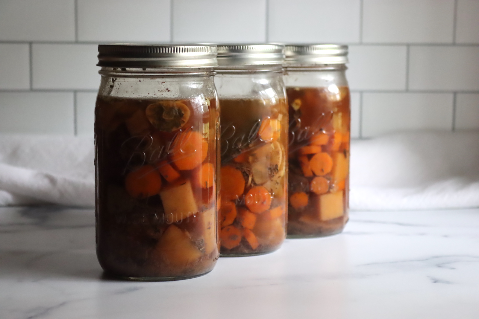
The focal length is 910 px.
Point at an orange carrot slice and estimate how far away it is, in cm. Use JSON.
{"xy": [189, 150], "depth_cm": 67.0}
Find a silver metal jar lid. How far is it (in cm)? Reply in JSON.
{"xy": [157, 55], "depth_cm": 65.3}
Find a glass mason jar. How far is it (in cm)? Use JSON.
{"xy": [156, 161], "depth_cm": 66.2}
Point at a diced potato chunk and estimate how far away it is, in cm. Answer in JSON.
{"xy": [209, 230], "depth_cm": 69.5}
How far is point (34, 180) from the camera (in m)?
0.97
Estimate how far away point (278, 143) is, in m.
0.76
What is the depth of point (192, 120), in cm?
66.8
